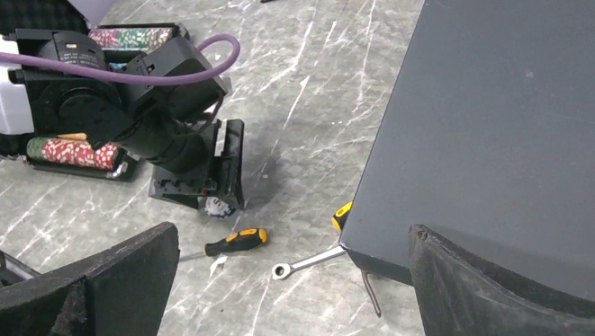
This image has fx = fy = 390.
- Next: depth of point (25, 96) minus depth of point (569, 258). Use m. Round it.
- About 0.16 m
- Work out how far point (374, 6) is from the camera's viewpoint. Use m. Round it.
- About 0.63 m
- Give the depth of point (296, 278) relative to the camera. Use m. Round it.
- About 0.48 m
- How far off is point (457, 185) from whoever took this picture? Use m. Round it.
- About 0.16 m
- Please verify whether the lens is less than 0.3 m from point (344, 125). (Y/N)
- N
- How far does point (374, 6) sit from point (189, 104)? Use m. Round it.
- About 0.39 m
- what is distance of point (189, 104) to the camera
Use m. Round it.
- About 0.38 m
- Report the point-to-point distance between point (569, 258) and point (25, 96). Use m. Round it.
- About 0.35 m
